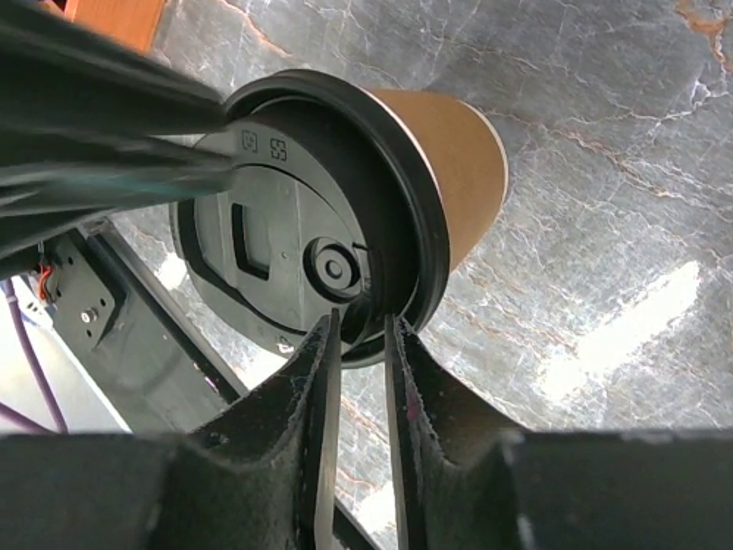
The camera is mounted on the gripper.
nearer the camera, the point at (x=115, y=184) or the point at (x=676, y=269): the point at (x=115, y=184)
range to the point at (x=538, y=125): 0.21 m
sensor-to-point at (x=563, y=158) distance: 0.21 m
